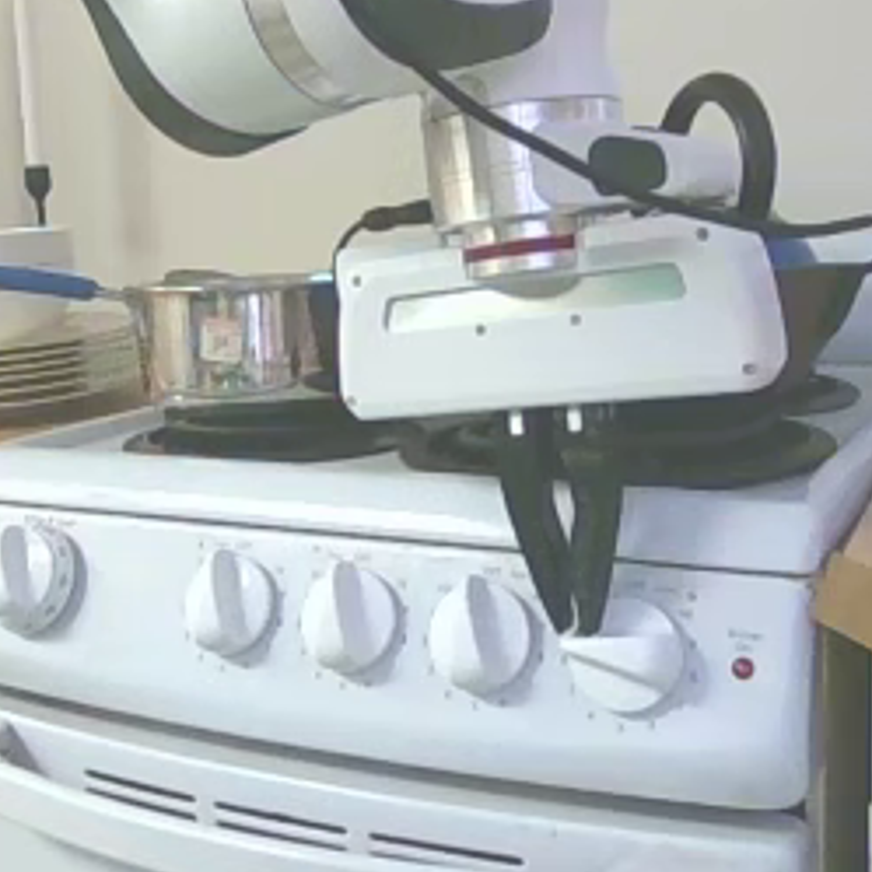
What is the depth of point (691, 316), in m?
0.547
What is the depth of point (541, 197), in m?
0.554
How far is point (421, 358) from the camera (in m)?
0.614
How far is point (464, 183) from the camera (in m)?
0.568
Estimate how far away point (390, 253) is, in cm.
61.9
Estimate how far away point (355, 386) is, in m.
0.633
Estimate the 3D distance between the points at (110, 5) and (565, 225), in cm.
20.5
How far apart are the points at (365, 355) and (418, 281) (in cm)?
4.4
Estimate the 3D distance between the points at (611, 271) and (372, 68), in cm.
13.6
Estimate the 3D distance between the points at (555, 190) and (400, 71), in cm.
8.8
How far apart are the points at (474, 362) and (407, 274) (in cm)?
5.0
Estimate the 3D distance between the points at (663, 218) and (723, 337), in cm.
5.2
